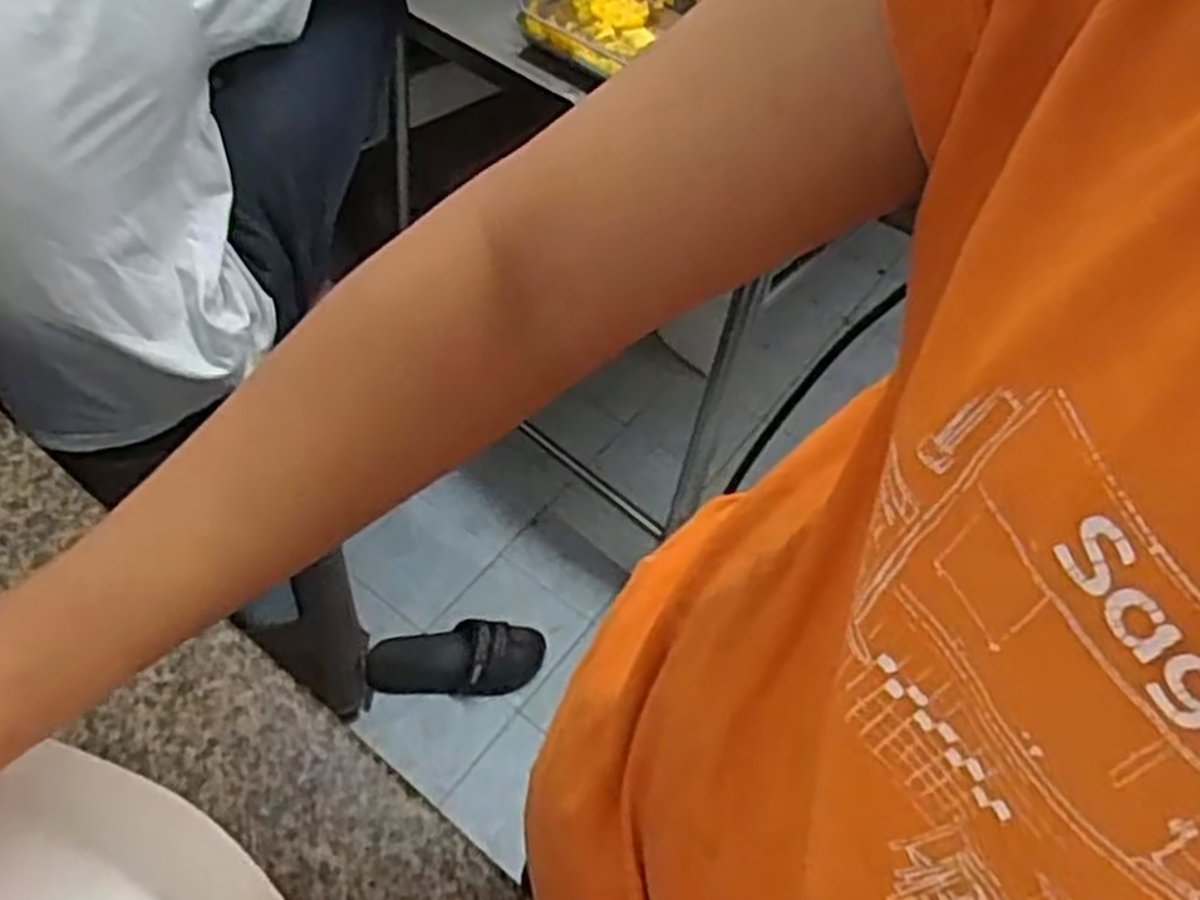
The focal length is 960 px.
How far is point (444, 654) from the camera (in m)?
1.453
